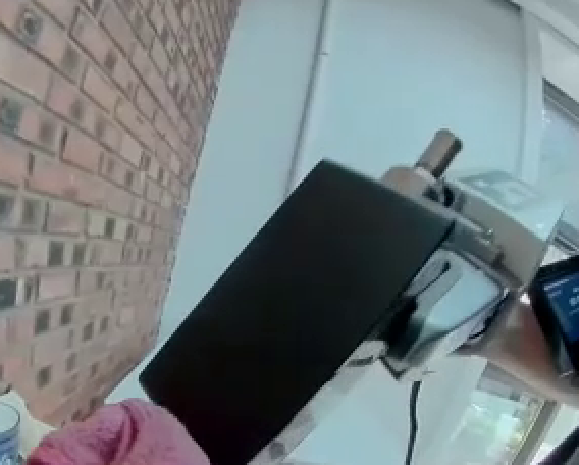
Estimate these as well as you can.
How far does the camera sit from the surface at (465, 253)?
The depth is 0.192 metres.
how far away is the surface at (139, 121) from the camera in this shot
0.680 metres, roughly.
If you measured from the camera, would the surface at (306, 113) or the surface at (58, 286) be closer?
The surface at (58, 286) is closest.
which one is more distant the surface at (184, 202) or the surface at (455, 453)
The more distant is the surface at (455, 453).
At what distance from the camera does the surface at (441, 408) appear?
The camera is 1.232 metres from the surface at (441, 408).
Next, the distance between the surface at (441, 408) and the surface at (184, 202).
About 1.416 metres.
